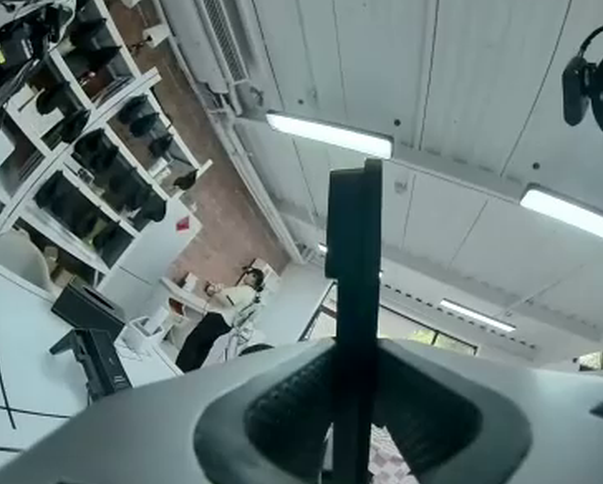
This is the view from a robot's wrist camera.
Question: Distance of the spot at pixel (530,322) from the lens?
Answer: 274.8 centimetres

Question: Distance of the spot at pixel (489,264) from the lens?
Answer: 237.0 centimetres

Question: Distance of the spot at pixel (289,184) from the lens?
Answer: 372.4 centimetres

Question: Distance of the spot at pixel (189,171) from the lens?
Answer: 234.6 centimetres

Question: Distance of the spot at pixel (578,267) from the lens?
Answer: 154.4 centimetres

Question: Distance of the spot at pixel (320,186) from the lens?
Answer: 324.4 centimetres

